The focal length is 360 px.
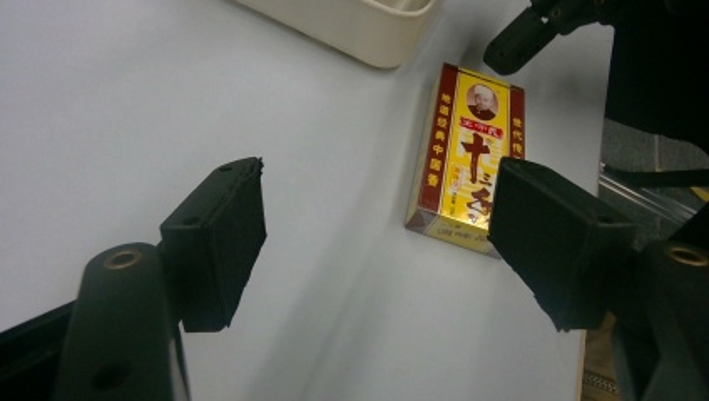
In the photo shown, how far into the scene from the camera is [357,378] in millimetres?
157

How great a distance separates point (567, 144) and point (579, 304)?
0.222 meters

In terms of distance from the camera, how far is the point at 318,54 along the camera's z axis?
0.854 feet

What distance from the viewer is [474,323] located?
18.1 centimetres

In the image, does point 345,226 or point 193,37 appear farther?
point 193,37

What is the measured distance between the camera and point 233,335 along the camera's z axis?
0.514 feet

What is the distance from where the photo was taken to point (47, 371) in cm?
6.2

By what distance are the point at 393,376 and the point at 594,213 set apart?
118 millimetres

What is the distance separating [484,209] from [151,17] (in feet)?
0.821

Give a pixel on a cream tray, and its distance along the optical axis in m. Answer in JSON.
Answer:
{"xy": [351, 32], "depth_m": 0.238}

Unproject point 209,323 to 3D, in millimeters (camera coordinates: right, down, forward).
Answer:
(-32, 27, 80)

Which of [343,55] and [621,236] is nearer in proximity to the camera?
[621,236]

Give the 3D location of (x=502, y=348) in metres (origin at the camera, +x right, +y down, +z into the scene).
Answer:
(0.073, 0.072, 0.177)

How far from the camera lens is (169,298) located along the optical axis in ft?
0.218

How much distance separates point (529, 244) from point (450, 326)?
0.326ft

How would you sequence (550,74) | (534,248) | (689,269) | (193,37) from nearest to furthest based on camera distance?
(689,269) → (534,248) → (193,37) → (550,74)

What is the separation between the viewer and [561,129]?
0.272 meters

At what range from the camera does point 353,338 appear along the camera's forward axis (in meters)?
0.166
